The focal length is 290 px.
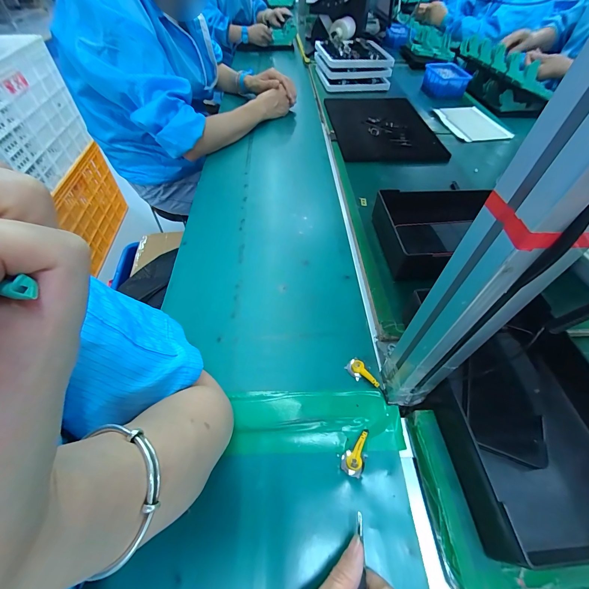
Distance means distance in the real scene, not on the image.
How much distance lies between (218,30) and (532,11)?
1.234m

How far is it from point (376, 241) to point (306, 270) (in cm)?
13.2

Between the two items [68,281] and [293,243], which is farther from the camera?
[293,243]

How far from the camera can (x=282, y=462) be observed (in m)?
0.319

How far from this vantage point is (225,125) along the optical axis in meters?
0.703

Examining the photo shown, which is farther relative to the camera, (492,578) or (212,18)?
(212,18)

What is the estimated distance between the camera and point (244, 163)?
2.261ft

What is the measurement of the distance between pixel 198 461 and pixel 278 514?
0.118 metres

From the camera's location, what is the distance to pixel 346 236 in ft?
1.730

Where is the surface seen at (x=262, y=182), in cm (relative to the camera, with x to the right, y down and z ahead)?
(-7.2, -25.3, 65.3)

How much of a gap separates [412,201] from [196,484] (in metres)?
0.516

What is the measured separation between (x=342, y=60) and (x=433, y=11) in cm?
94.6

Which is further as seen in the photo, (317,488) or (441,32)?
(441,32)

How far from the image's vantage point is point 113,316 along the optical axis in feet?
0.759

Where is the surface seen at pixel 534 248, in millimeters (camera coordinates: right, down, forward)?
(124, -24, 148)

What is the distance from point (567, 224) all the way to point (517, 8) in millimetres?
1704

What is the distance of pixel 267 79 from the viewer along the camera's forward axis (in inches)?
31.51

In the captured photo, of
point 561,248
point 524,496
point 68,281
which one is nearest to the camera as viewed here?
point 68,281

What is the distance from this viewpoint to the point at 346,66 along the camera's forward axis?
863 mm

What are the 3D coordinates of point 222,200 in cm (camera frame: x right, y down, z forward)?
(-14.5, -18.9, 58.3)

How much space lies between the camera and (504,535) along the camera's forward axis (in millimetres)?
246

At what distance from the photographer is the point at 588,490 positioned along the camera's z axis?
0.278 m

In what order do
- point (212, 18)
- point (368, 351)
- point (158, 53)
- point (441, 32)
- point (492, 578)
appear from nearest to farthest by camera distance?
point (492, 578) → point (368, 351) → point (158, 53) → point (212, 18) → point (441, 32)
